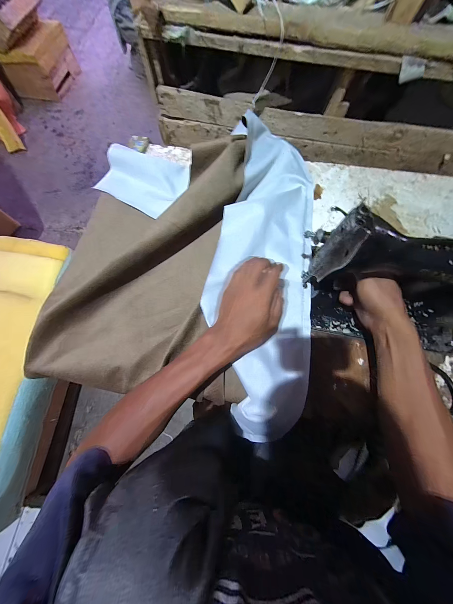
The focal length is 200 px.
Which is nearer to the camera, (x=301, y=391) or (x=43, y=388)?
(x=301, y=391)

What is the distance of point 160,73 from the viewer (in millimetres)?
524

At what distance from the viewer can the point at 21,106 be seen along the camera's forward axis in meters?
1.59

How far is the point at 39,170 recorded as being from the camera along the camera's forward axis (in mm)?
1456

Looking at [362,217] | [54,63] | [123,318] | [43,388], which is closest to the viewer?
[362,217]

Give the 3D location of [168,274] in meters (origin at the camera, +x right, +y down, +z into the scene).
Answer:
(-0.120, -0.056, 0.421)

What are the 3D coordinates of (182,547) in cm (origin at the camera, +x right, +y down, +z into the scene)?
(-3.5, 19.2, 15.9)

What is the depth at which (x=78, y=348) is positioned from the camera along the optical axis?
14.53 inches

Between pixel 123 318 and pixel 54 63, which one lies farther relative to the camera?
pixel 54 63

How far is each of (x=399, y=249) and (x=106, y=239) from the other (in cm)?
50.3

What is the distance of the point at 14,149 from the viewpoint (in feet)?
4.82

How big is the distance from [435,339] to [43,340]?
0.72 metres

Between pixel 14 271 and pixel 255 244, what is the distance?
99.1 centimetres

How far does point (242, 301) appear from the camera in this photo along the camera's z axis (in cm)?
28.6

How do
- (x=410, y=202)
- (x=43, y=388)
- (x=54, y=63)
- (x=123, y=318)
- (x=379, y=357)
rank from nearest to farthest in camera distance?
(x=379, y=357) → (x=123, y=318) → (x=410, y=202) → (x=43, y=388) → (x=54, y=63)

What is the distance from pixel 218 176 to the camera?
38.8 cm

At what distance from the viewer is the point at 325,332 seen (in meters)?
0.39

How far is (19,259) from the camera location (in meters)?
0.82

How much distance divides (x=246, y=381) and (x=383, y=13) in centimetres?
75.1

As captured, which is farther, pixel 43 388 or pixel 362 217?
pixel 43 388

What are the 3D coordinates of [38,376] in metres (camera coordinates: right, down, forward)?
(-0.352, 0.140, 0.380)

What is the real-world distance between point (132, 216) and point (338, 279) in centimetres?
46.6

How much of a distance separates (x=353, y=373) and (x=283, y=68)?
695 mm
